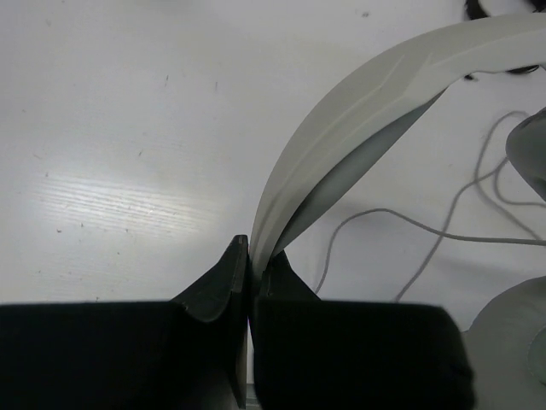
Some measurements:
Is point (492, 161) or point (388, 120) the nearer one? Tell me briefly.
Point (388, 120), I think.
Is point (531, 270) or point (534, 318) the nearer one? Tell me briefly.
Point (534, 318), I think.
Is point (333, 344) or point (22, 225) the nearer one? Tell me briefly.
Point (333, 344), I think.
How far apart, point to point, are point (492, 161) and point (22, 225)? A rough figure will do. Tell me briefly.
Around 68 cm.
